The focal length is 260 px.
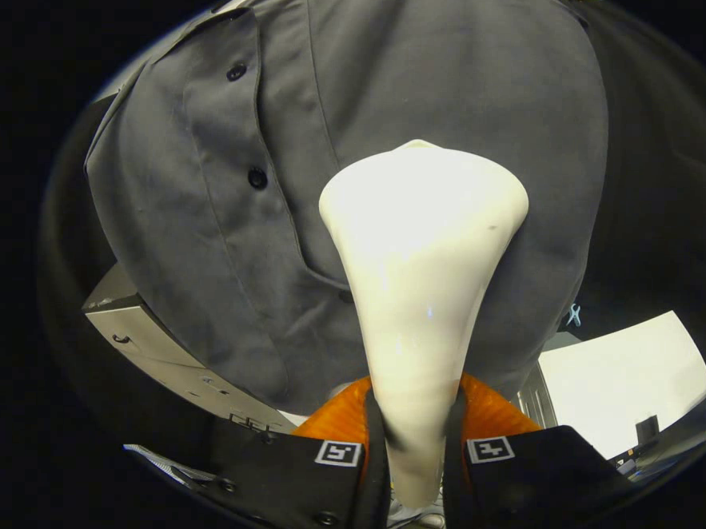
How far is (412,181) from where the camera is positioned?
10.9 cm

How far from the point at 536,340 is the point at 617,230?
910mm

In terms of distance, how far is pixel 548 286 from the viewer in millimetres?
139

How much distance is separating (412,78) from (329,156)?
0.067 metres

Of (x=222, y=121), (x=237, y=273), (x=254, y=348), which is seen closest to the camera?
(x=222, y=121)

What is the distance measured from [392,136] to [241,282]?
16.8 cm

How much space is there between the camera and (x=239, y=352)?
0.241 m

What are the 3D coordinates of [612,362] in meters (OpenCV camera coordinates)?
(0.607, 0.284, 0.352)

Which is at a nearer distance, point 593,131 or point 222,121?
point 593,131

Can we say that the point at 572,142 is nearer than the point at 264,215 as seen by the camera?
Yes

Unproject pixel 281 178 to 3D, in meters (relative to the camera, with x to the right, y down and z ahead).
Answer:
(-0.046, -0.059, 0.148)

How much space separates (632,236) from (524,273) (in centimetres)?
93.7

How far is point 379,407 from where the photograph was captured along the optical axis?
101 millimetres

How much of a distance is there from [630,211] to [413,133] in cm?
97.2

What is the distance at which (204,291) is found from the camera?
0.227 metres

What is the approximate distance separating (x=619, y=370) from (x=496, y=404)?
65.0 centimetres

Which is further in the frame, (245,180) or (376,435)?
(245,180)

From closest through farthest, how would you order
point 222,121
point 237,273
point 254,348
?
point 222,121
point 237,273
point 254,348

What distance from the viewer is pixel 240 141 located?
0.445 feet

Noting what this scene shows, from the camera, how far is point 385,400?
3.96 inches

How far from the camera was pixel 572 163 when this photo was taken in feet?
0.294

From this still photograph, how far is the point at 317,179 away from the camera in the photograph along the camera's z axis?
0.470 feet

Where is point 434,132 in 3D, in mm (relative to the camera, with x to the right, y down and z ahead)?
(37, -78, 113)
